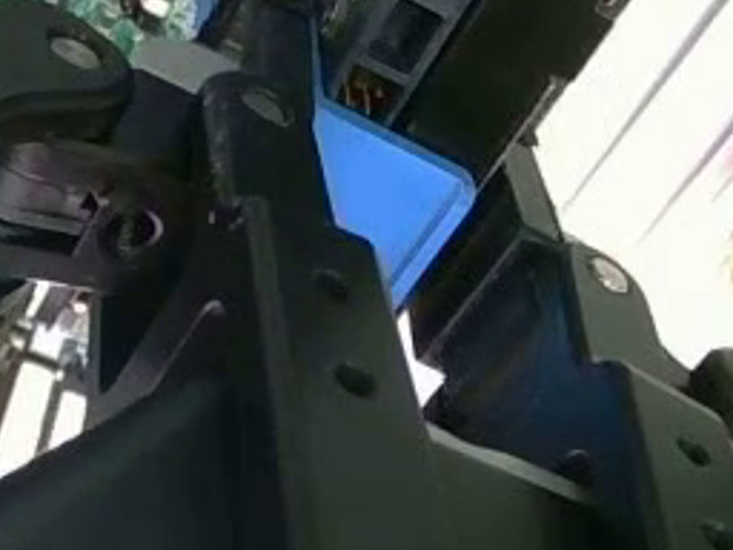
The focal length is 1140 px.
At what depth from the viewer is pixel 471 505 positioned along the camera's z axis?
0.086 m

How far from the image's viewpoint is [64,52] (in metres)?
0.106

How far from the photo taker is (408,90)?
13.1cm

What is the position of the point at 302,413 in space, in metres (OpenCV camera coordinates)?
(-0.004, 0.009, 0.076)

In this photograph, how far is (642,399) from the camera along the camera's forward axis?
9.9 centimetres

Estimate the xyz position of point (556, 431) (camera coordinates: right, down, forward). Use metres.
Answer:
(0.018, 0.014, 0.109)

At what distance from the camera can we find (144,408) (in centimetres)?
8.1

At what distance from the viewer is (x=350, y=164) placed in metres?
0.121

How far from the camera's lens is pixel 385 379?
8.4 centimetres

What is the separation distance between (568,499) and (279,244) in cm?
3.1

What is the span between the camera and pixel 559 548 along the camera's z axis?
0.088 meters

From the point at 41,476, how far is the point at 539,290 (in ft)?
0.222

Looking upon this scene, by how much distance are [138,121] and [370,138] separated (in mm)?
24

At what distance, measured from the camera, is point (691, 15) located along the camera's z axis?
46.3 cm

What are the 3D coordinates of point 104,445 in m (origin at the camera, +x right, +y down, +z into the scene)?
(-0.017, 0.011, 0.076)

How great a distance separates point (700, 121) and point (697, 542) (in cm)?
43.1

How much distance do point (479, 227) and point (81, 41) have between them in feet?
0.170

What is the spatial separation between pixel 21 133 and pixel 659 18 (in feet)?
1.327
